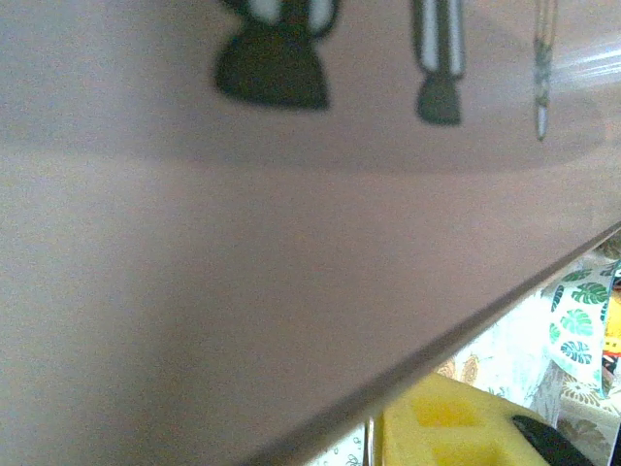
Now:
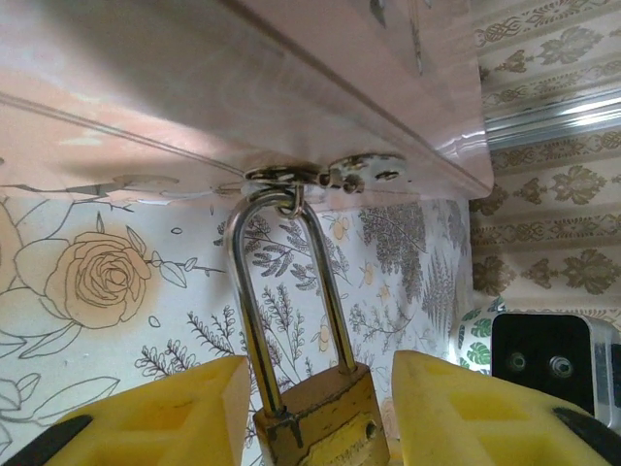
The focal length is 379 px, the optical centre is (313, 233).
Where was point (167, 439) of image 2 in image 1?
on the gripper
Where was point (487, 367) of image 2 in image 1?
[583, 338]
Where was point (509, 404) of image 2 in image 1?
on the gripper
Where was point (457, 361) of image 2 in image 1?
[546, 325]
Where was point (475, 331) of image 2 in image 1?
[578, 295]
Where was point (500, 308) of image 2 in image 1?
[619, 273]
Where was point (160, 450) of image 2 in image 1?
on the gripper
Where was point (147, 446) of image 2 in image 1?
on the gripper
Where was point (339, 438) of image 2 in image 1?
moved
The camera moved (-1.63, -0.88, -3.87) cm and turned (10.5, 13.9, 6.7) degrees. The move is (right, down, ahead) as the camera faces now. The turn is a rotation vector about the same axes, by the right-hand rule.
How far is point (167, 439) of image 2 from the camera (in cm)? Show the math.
Same point in image 1: it moves with the camera, so can't triangulate
Depth ~ 5.9 cm
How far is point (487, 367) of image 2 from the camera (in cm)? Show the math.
Same point in image 1: (583, 338)
Lens distortion: small
With the camera's turn undone = (583, 338) rotated by (-10.5, -13.9, -6.7) degrees = (487, 372)
Disparity in y = 372 - 367 = 5 px, too small to triangulate
Depth ~ 36.8 cm
